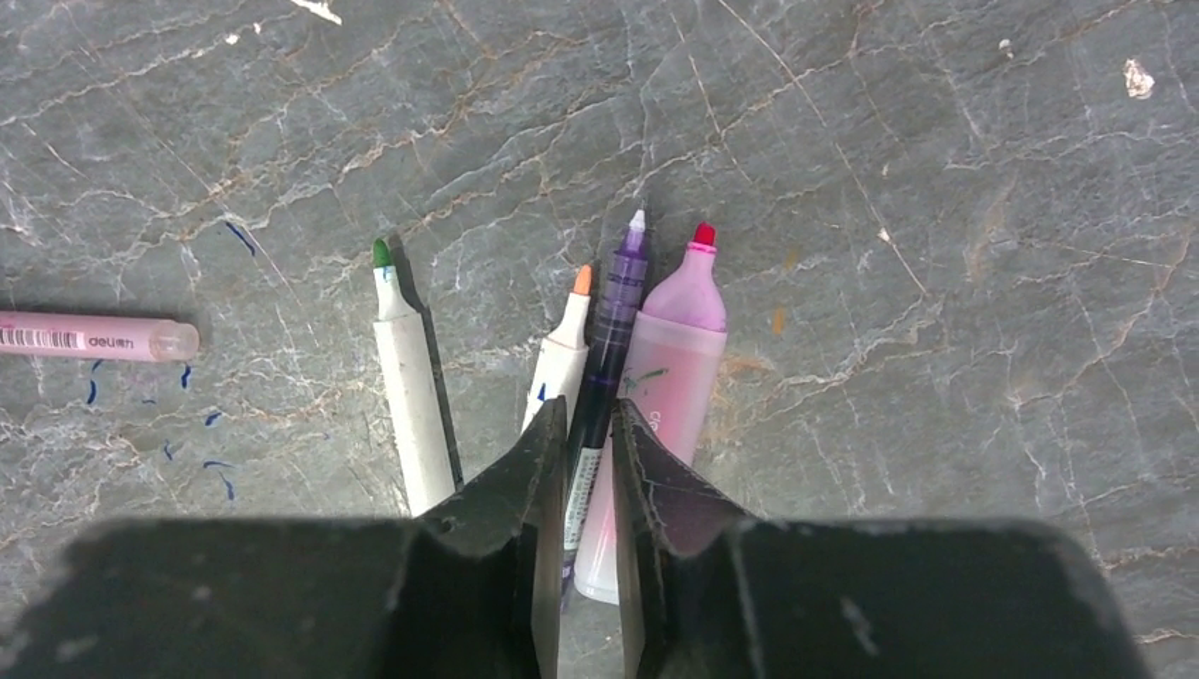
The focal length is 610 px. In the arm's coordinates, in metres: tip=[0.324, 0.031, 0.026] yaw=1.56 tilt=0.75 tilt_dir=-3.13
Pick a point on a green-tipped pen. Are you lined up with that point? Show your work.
Green-tipped pen: pixel (407, 382)
Where the gripper would land, going straight down: (590, 400)
Offset right in the image ≈ -0.048 m
Offset up in the image ≈ 0.004 m
Image right, in the arm's axes = (cos(yaw), sin(yaw)) = (cos(1.56), sin(1.56)) = (0.011, 1.000)
Image up, in the arm's axes = (-sin(yaw), cos(yaw)) = (-1.000, 0.011)
Move = offset right × image right + offset up × image up = -0.048 × (0.011, 1.000) + 0.004 × (-1.000, 0.011) = (-0.005, -0.048) m
Goal = tip + move = (0.324, 0.031) + (-0.005, -0.048) = (0.319, -0.017) m
Distance to move = √((-0.005)² + (-0.048)²) = 0.048 m
Lined up (within 0.02 m)? 0.048 ≥ 0.02, so no
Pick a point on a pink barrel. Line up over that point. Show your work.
Pink barrel: pixel (94, 337)
Where the gripper would land, going straight down: (590, 400)
Offset right in the image ≈ -0.127 m
Offset up in the image ≈ 0.016 m
Image right, in the arm's axes = (cos(yaw), sin(yaw)) = (cos(1.56), sin(1.56)) = (0.011, 1.000)
Image up, in the arm's axes = (-sin(yaw), cos(yaw)) = (-1.000, 0.011)
Move = offset right × image right + offset up × image up = -0.127 × (0.011, 1.000) + 0.016 × (-1.000, 0.011) = (-0.017, -0.127) m
Goal = tip + move = (0.324, 0.031) + (-0.017, -0.127) = (0.307, -0.096) m
Distance to move = √((-0.017)² + (-0.127)²) = 0.128 m
Already lined up (within 0.02 m)? 0.128 ≥ 0.02, so no
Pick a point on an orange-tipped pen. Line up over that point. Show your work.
Orange-tipped pen: pixel (563, 354)
Where the gripper would land, going straight down: (590, 400)
Offset right in the image ≈ -0.007 m
Offset up in the image ≈ 0.012 m
Image right, in the arm's axes = (cos(yaw), sin(yaw)) = (cos(1.56), sin(1.56)) = (0.011, 1.000)
Image up, in the arm's axes = (-sin(yaw), cos(yaw)) = (-1.000, 0.011)
Move = offset right × image right + offset up × image up = -0.007 × (0.011, 1.000) + 0.012 × (-1.000, 0.011) = (-0.012, -0.007) m
Goal = tip + move = (0.324, 0.031) + (-0.012, -0.007) = (0.312, 0.024) m
Distance to move = √((-0.012)² + (-0.007)²) = 0.014 m
Already lined up (within 0.02 m)? 0.014 < 0.02, so yes
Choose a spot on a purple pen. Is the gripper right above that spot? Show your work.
Purple pen: pixel (618, 304)
Where the gripper would land, going straight down: (590, 400)
Offset right in the image ≈ 0.007 m
Offset up in the image ≈ 0.025 m
Image right, in the arm's axes = (cos(yaw), sin(yaw)) = (cos(1.56), sin(1.56)) = (0.011, 1.000)
Image up, in the arm's axes = (-sin(yaw), cos(yaw)) = (-1.000, 0.011)
Move = offset right × image right + offset up × image up = 0.007 × (0.011, 1.000) + 0.025 × (-1.000, 0.011) = (-0.025, 0.007) m
Goal = tip + move = (0.324, 0.031) + (-0.025, 0.007) = (0.299, 0.038) m
Distance to move = √((-0.025)² + 0.007²) = 0.026 m
Lined up (within 0.02 m)? 0.026 ≥ 0.02, so no
